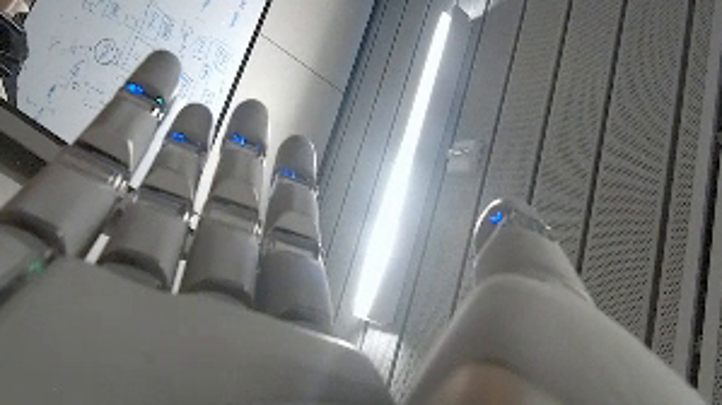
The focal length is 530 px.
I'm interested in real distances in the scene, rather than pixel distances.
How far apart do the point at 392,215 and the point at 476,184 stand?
32.1 cm

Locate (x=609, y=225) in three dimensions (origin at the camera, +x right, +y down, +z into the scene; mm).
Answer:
(662, 51, 1503)

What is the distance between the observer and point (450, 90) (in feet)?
7.17

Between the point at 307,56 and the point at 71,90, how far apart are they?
1.18 m

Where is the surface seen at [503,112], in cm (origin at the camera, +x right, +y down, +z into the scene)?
(50.1, -30.5, 193.9)

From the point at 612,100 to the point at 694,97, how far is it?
0.22 metres

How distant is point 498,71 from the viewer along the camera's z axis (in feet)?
6.68

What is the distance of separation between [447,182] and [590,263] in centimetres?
62.1

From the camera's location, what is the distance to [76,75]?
5.771 ft

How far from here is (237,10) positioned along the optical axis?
2131mm

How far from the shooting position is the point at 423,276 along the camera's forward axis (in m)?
1.93

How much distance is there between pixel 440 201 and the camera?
200.1 centimetres

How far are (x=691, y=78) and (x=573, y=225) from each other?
476mm

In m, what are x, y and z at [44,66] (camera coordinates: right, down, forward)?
(-1.068, -0.426, 1.701)

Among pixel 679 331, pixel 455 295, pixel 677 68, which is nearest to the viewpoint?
pixel 679 331

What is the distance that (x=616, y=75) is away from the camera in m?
1.66

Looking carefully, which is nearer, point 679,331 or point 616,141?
point 679,331

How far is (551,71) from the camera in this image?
1.85m

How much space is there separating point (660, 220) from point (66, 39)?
1.88 meters

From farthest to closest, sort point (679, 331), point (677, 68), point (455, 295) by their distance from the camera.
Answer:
1. point (455, 295)
2. point (677, 68)
3. point (679, 331)

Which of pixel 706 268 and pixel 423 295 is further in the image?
pixel 423 295

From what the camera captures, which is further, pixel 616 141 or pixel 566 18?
pixel 566 18

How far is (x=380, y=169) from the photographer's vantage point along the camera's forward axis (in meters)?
2.31
